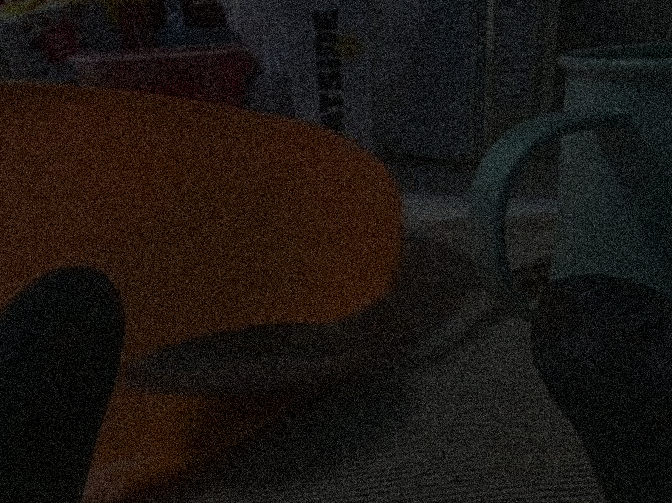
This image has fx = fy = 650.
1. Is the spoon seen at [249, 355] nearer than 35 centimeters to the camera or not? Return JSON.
{"result": true}
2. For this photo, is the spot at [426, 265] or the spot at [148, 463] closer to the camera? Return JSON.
{"result": "spot at [148, 463]"}
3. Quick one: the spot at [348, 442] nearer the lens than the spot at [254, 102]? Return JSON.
{"result": true}
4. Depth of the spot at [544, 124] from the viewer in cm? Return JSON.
{"result_cm": 14.9}
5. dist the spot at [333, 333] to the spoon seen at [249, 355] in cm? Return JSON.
{"result_cm": 2.4}
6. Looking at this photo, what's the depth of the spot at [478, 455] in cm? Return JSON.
{"result_cm": 14.2}
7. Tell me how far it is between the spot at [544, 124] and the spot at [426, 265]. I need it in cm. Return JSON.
{"result_cm": 10.3}
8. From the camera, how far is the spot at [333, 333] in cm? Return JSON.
{"result_cm": 16.5}
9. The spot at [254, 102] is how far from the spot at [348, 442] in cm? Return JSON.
{"result_cm": 28.7}
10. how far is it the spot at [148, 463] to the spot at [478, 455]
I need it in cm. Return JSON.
{"result_cm": 7.0}
